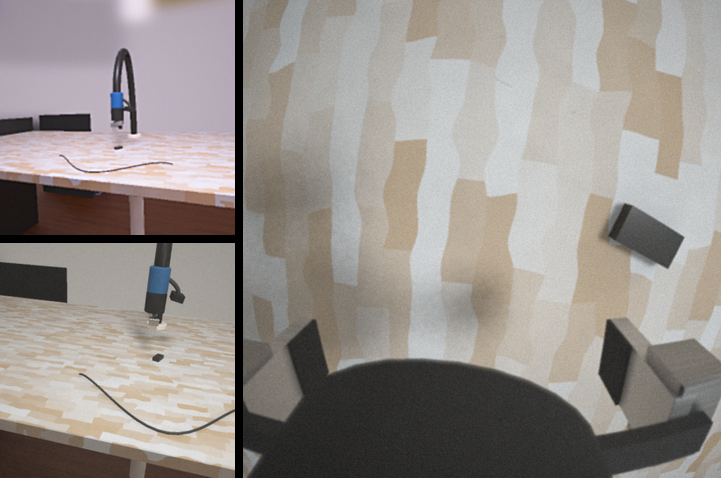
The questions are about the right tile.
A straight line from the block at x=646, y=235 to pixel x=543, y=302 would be 2.8 in long.
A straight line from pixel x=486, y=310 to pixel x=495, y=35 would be 6.1 in long.
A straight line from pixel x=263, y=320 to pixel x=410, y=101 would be 7.4 in long.
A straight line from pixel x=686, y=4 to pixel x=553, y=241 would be 7.1 in long.
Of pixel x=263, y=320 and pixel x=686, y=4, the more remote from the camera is pixel x=263, y=320.
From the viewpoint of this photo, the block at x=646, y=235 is 6.2 in away.
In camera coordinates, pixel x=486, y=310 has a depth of 7.2 in.
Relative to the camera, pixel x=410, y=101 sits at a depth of 6.2 in.
